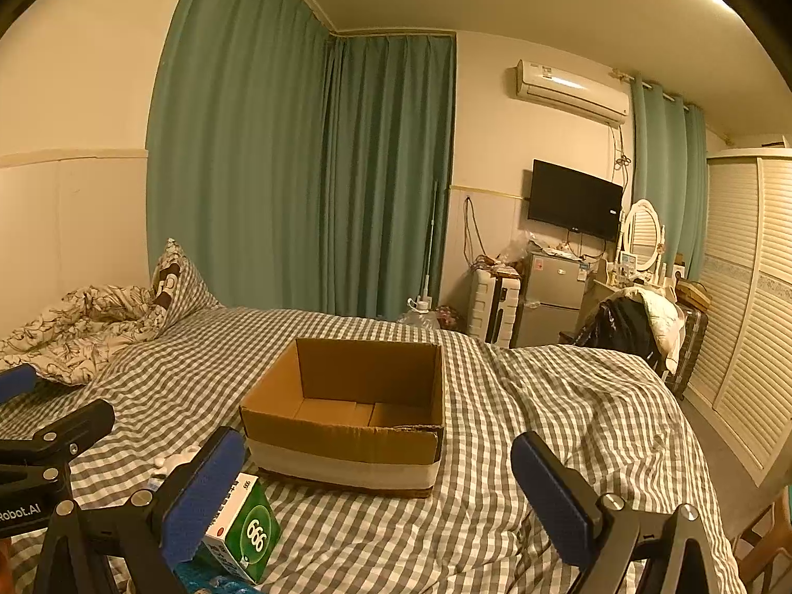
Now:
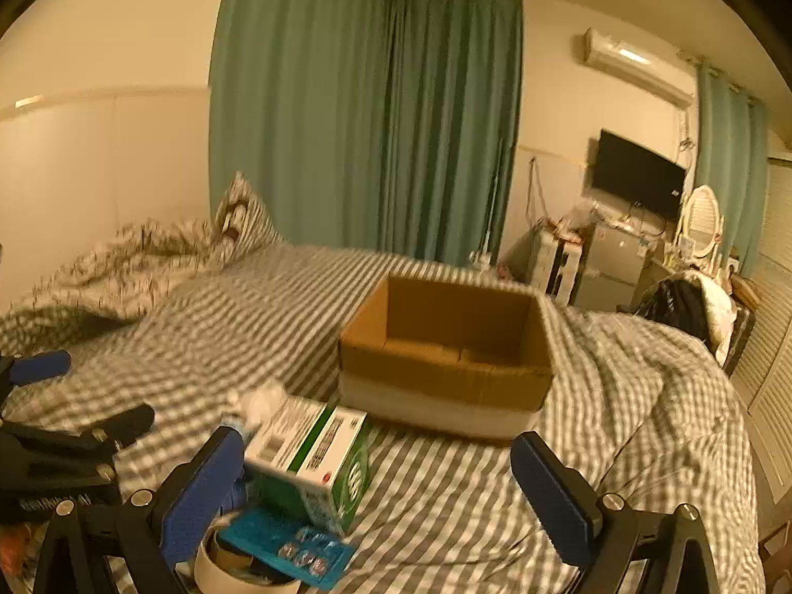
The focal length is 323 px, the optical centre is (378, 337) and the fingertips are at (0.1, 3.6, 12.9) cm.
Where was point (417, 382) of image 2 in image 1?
[311, 444]
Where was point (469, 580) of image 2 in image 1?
out of view
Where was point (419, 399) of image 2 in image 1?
[318, 459]
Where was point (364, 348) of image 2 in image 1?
[262, 416]
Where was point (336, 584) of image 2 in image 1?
out of view
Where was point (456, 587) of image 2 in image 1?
out of view
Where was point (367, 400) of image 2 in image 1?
[273, 461]
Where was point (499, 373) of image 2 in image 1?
[384, 432]
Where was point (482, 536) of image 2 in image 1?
[385, 584]
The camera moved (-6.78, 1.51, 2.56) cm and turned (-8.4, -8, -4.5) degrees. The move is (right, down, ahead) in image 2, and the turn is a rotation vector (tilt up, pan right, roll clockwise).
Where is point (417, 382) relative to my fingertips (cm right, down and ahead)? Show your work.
Same point in image 1: (311, 444)
Lens distortion: too large to triangulate
Estimated depth: about 30.8 cm
Right of the camera = (x - centre x) * depth / focal length = (417 - 378) * 30.8 / 323 = 3.7 cm
Down from the camera = (y - centre y) * depth / focal length = (382 - 337) * 30.8 / 323 = 4.3 cm
Offset = (right, down, depth) - fingertips = (3.7, 4.3, 30.8) - (0.1, 3.6, 12.9) = (3.6, 0.7, 17.9) cm
Would closing now pinch that exact spot? no
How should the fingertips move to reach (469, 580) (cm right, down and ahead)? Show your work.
Same point in image 1: out of view, so can't triangulate
Estimated depth: about 20.3 cm
Right of the camera: about 7.6 cm
Down from the camera: about 20.2 cm
Offset = (right, down, depth) - fingertips = (7.6, 20.2, 20.3) - (0.1, 3.6, 12.9) = (7.5, 16.6, 7.4) cm
Would closing now pinch that exact spot? no
